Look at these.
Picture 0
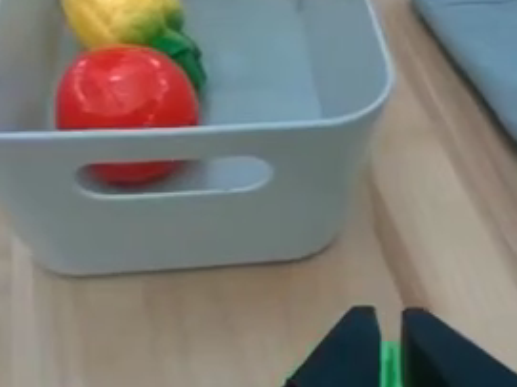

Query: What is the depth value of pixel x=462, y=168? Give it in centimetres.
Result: Looks like 27.2cm.
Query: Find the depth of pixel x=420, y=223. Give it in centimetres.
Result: Roughly 25.3cm.
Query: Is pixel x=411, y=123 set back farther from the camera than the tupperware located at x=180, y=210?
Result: Yes
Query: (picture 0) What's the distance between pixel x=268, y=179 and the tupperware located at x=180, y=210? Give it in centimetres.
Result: Looks like 3.1cm.
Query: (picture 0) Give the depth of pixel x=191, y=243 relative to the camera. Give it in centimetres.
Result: Around 22.5cm.
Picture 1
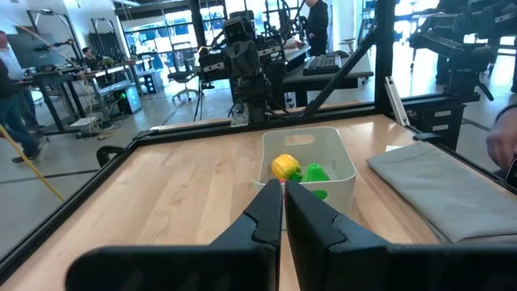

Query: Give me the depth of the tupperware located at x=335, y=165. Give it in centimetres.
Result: Somewhere near 48.0cm.
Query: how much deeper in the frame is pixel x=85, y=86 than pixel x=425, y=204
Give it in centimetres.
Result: 325.7cm, approximately.
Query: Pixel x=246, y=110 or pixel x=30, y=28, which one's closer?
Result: Looks like pixel x=246, y=110.
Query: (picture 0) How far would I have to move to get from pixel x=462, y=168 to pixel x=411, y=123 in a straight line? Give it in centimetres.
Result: Approximately 3.5cm.
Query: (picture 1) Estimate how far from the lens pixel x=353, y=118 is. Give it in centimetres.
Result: It's about 74.1cm away.
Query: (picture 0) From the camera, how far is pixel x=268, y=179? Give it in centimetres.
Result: It's roughly 20.0cm from the lens.
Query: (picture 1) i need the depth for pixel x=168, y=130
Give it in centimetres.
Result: Maybe 81.6cm.
